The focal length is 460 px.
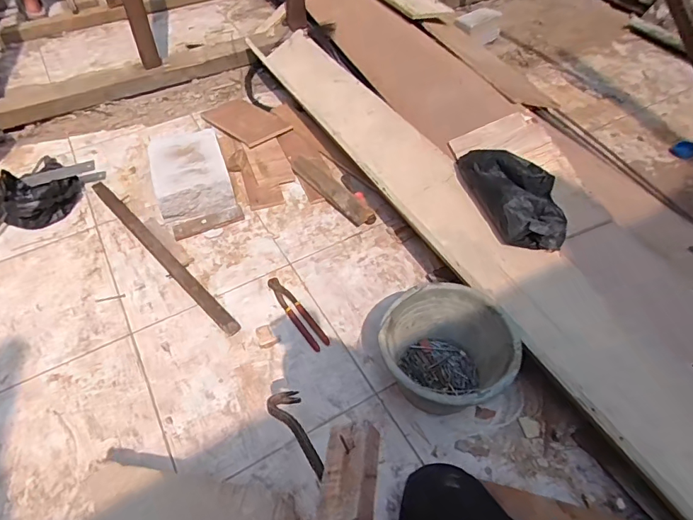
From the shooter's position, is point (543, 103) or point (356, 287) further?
point (543, 103)

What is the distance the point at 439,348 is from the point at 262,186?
0.682 meters

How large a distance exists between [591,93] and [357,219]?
3.394 ft

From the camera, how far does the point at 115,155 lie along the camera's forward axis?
142.5 centimetres

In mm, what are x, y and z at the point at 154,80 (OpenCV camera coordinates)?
(-707, -660, 1669)

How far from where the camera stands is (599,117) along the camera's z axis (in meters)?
1.555

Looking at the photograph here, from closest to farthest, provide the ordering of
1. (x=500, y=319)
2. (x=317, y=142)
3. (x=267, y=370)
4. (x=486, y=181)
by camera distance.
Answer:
(x=500, y=319)
(x=267, y=370)
(x=486, y=181)
(x=317, y=142)

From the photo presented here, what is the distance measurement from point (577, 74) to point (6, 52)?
2.265 m

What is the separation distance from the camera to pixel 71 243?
3.932 ft

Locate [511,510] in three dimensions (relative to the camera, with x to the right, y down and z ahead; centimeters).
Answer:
(27.4, 41.7, 77.3)

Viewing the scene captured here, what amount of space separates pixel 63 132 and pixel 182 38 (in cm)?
69.1

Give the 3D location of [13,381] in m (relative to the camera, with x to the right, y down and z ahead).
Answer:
(-0.693, 0.253, 0.936)

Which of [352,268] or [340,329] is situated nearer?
[340,329]

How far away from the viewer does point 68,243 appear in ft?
3.929

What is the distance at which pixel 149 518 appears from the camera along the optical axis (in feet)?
2.274

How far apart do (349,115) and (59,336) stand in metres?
1.013

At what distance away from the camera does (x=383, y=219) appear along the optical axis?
4.097ft

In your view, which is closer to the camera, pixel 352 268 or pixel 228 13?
pixel 352 268

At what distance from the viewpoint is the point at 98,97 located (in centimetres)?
162.0

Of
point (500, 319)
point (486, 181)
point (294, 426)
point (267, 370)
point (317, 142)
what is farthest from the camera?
point (317, 142)

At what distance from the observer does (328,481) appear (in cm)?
54.2

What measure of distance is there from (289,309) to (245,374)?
17.7 cm

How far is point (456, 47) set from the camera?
1.691 metres
